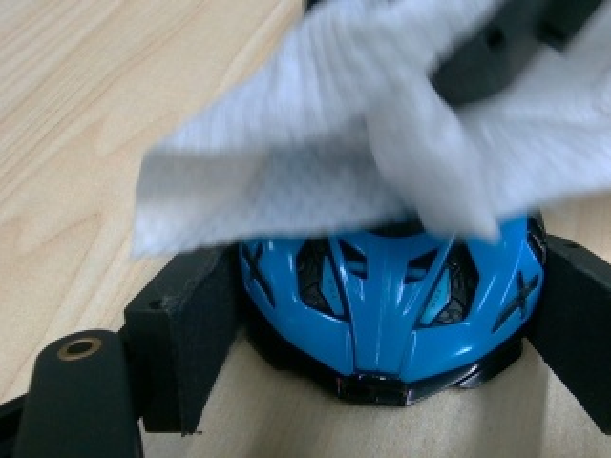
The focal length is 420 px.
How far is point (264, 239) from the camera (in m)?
0.082
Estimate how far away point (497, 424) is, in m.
0.093
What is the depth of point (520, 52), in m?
0.059
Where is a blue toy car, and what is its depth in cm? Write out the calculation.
Position in the image: (394, 308)
Edges: (389, 225), (410, 401)
Size in the image = sqrt((410 - 389)**2 + (401 - 225)**2) = 177 px
True size ~ 3.4 cm
Distance from the camera = focal length * true size / size in the image = 420 * 3.4 / 177 = 8.1 cm
